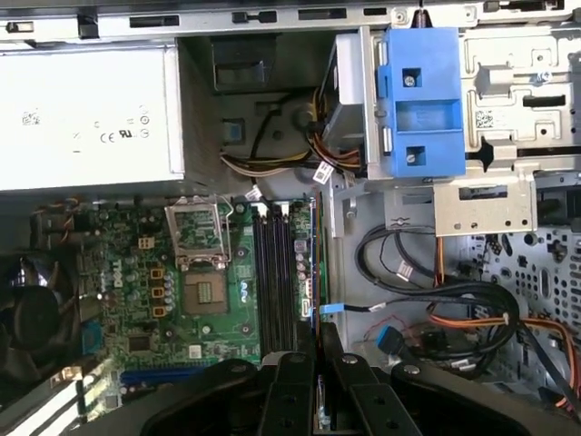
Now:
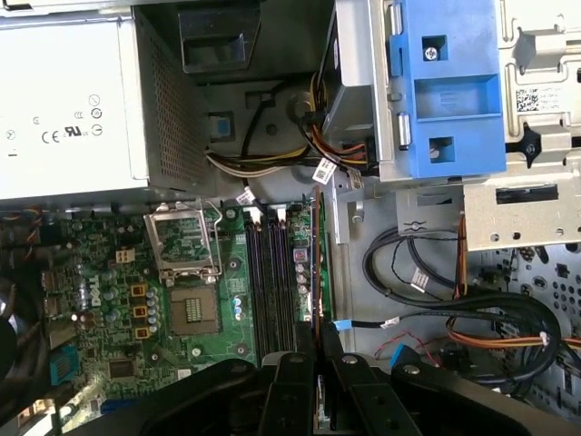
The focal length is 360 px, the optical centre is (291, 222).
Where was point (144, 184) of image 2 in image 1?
[180, 177]
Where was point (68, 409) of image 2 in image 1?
[91, 378]
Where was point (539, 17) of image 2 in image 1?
[494, 55]
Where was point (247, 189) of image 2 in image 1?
[255, 187]
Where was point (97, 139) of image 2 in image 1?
[144, 140]
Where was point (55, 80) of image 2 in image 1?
[113, 93]
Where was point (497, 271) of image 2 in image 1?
[472, 264]
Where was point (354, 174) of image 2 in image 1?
[349, 176]
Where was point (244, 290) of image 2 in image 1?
[250, 275]
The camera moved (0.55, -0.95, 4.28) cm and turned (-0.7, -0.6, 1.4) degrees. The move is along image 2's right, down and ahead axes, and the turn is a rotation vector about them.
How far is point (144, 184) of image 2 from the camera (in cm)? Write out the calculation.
Match in image 1: (180, 177)
Lens distortion: small
Corrected for the turn = (180, 177) rotated by (0.7, 0.6, -1.4) degrees = (183, 175)
Shift in x = 183 − 144 = 39 px
Pixels from centre = 183 − 291 = -108 px
Depth = (focal length × move right − pixels from centre × move ahead) ÷ shift = (360 × 0.55 − (-108) × 4.28) ÷ 39 = (198 − (-462.24)) ÷ 39 = 660.24 ÷ 39 = 16.9 cm
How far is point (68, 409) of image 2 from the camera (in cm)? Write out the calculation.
Match in image 1: (91, 378)
Lens distortion: small
Corrected for the turn = (91, 378) rotated by (0.7, 0.6, -1.4) degrees = (101, 377)
Shift in x = 101 − 68 = 33 px
Pixels from centre = 101 − 291 = -190 px
Depth = (focal length × move right − pixels from centre × move ahead) ÷ shift = (360 × 0.55 − (-190) × 4.28) ÷ 33 = (198 − (-813.2)) ÷ 33 = 1011.2 ÷ 33 = 30.6 cm
